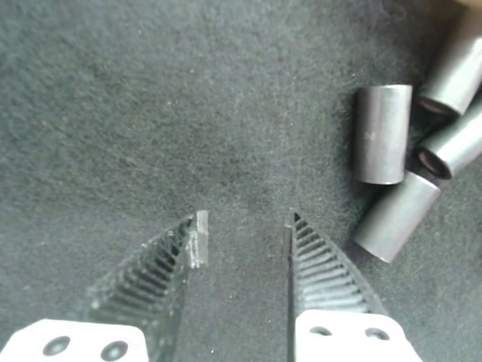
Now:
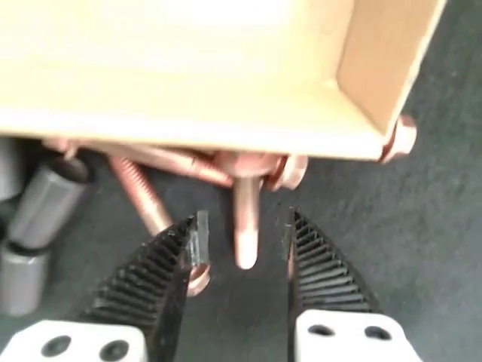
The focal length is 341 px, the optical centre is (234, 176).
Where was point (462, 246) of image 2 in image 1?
out of view
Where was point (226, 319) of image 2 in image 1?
out of view
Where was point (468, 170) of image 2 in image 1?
out of view
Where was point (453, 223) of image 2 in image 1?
out of view
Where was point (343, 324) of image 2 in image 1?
on the gripper
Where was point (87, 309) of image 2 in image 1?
on the gripper
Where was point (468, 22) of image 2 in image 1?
out of view
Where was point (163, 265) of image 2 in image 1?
on the gripper
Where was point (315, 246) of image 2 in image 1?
on the gripper
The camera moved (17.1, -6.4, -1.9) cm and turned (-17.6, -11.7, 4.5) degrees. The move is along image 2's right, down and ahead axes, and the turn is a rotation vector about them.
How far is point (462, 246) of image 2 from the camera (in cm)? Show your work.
Same point in image 1: out of view, so can't triangulate
Depth ≈ 12.9 cm
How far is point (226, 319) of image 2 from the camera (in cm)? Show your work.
Same point in image 1: out of view, so can't triangulate
Depth ≈ 15.0 cm
